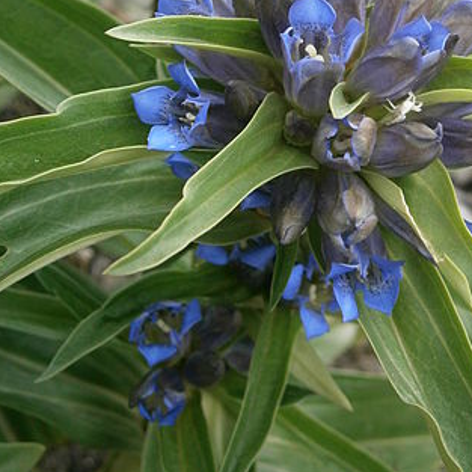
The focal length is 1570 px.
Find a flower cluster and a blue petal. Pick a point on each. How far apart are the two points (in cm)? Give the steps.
Flower cluster: at (321, 61), depth ≈ 30.9 cm
Blue petal: at (383, 285), depth ≈ 32.2 cm
Difference in the image plane ≈ 4.8 cm
Depth difference = 32.2 − 30.9 = 1.3 cm
Straight-line distance = √(difference in the image plane² + depth difference²) = √(4.8² + 1.3²) = 5.0 cm
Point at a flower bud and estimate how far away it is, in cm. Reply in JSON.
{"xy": [406, 148], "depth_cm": 31.5}
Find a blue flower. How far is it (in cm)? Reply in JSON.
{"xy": [315, 52], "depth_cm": 31.4}
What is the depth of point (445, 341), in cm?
32.5
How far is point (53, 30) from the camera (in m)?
0.366
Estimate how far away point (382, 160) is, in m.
0.318
